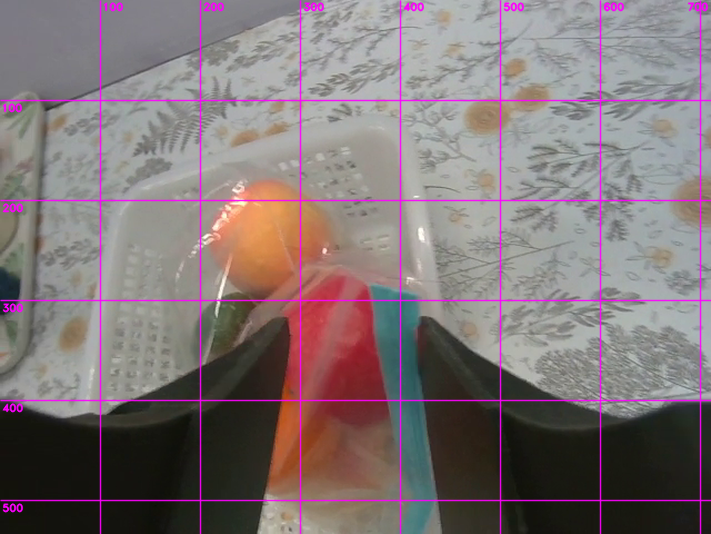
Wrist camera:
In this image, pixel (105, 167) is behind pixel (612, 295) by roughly 25.0 cm.
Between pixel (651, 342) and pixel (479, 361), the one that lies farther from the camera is pixel (651, 342).
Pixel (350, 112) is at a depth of 45.2 cm.
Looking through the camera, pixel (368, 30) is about 48.2 cm away.
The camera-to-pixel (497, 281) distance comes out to 34.6 cm.
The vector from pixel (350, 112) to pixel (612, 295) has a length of 29.8 cm.
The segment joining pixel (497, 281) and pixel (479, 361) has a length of 25.8 cm.
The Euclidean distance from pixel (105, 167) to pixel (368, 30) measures 37.3 cm.
